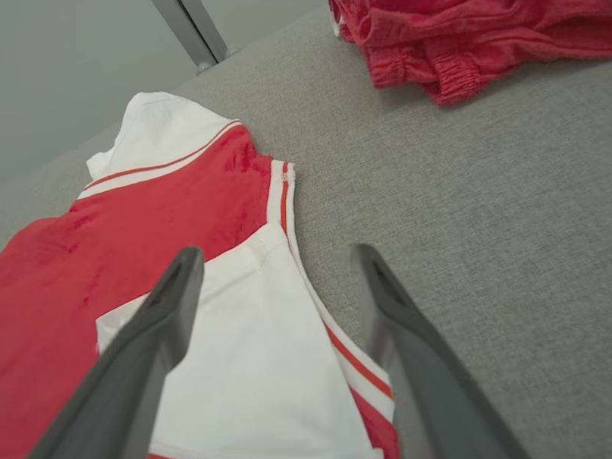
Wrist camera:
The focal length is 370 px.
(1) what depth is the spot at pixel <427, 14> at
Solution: 20.4 cm
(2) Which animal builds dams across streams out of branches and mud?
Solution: the beaver
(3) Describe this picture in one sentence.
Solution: A gripper's two dark fingers are open above red and white clothing spread on a grey surface, with a crumpled red cloth near the top right.
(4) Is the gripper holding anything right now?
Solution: No, its fingers are open with nothing gripped between them.
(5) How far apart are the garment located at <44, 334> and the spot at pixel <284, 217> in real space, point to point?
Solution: 19.2 cm
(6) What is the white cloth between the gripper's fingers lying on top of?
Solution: red fabric with white trim
